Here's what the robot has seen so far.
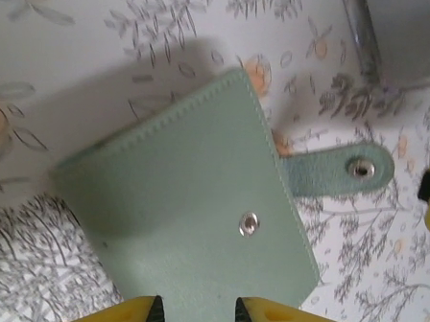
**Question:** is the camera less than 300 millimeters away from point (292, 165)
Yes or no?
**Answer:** yes

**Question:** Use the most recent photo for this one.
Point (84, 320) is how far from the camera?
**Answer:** 74 millimeters

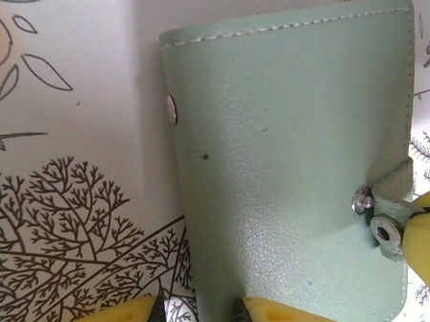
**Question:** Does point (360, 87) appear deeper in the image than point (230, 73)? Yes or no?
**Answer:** yes

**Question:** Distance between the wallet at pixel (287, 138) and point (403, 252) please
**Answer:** 49 millimeters

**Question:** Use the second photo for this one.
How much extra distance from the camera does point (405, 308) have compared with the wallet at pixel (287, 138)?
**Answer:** 85 millimeters

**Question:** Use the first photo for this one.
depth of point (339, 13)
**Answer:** 195 millimeters

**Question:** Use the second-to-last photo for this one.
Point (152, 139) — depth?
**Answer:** 112 millimeters

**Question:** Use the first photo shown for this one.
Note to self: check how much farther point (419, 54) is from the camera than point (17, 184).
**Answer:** 90 millimeters

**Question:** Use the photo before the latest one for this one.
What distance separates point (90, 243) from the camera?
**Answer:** 122 millimeters

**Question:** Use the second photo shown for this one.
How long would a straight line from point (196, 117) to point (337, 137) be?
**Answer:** 40 millimeters

